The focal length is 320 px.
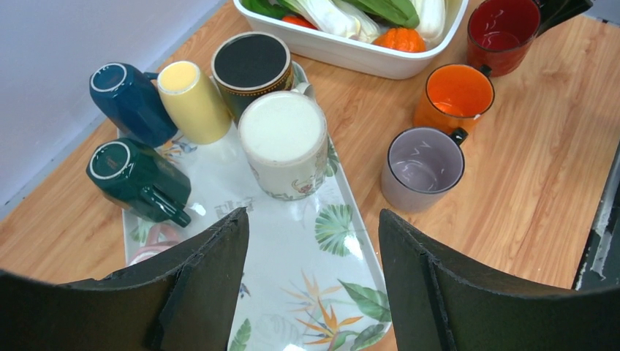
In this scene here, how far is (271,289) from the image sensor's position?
39.7 cm

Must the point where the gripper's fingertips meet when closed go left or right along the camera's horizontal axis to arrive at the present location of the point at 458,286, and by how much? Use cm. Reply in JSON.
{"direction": "right", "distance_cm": 3.3}

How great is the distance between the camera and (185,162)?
472mm

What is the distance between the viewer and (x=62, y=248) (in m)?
0.435

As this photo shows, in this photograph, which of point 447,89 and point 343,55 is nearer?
point 447,89

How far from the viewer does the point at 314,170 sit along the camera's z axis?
38.2cm

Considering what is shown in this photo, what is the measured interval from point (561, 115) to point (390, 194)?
0.315 metres

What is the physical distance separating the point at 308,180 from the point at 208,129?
0.573ft

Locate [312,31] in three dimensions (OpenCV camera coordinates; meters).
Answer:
(-0.005, -0.216, 0.462)

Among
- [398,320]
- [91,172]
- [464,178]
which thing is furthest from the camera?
[464,178]

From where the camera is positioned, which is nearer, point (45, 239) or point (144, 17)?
point (45, 239)

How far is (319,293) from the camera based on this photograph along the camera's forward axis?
15.48 inches

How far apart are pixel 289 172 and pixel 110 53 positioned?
383 mm

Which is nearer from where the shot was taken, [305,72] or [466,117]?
[466,117]

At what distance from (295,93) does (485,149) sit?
0.966 ft

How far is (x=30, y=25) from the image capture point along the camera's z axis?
0.397 m

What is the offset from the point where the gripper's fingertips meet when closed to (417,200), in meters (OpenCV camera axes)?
(0.124, 0.009, 0.229)

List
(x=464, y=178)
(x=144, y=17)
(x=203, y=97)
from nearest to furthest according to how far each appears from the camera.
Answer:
(x=203, y=97), (x=464, y=178), (x=144, y=17)

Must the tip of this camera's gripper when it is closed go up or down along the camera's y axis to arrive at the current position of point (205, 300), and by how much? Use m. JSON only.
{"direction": "down", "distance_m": 0.017}

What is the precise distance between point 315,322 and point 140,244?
257 millimetres

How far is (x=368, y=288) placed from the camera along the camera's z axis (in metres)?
0.394

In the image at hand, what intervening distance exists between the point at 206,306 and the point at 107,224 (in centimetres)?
44.5

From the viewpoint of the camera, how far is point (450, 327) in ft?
0.240

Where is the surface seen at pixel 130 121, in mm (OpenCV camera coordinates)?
(-252, -78, 427)

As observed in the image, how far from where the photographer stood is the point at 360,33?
0.492 meters

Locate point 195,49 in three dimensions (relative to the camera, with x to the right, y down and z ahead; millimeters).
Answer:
(-218, -235, 571)

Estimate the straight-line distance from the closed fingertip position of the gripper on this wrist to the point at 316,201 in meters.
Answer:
0.291
